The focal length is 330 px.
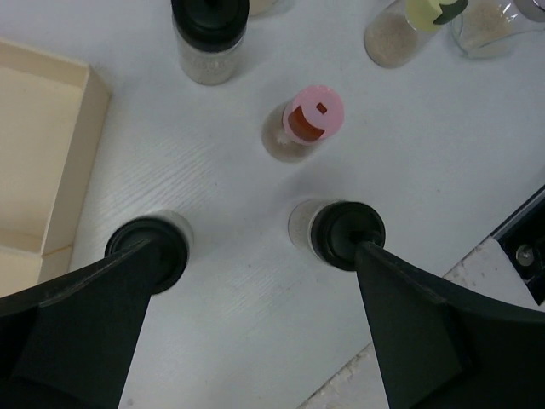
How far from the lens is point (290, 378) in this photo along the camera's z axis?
390 mm

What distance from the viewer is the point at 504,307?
75mm

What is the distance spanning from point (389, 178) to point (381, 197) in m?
0.026

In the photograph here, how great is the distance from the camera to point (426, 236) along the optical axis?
41.7 cm

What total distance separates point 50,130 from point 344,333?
0.393 m

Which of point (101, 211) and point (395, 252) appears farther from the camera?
point (395, 252)

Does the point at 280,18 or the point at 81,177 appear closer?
the point at 81,177

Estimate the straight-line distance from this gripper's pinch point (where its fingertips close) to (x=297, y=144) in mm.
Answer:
191

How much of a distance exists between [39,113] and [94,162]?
6.9 cm

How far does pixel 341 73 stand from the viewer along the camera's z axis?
15.41 inches

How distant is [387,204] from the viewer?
1.333 feet

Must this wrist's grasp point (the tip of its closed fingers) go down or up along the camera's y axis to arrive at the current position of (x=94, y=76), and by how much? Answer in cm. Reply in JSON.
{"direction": "up", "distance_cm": 13.4}

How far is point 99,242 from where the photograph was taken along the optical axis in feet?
1.143

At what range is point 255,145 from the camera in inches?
14.80

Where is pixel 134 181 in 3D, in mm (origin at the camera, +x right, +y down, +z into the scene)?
(-143, -30, 353)

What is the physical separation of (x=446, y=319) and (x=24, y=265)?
38.8 centimetres

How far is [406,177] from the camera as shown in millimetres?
410

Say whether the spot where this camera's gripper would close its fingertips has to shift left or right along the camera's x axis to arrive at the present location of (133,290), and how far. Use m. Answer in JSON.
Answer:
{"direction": "left", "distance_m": 0.046}

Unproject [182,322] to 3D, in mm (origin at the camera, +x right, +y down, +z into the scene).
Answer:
(-95, 124, 366)

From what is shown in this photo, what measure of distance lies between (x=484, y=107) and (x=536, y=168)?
11.2 cm

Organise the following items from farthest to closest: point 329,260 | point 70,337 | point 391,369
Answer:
point 329,260 > point 391,369 > point 70,337

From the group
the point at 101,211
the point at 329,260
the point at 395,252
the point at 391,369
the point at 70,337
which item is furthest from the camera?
the point at 395,252

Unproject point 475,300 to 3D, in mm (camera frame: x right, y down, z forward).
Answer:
(50, 22, 80)

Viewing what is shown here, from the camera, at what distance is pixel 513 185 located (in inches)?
17.25

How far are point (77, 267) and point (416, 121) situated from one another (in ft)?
1.395

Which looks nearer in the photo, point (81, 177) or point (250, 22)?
point (81, 177)

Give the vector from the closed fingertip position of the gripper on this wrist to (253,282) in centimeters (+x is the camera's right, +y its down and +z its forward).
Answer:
(-1.2, 6.5, 23.0)
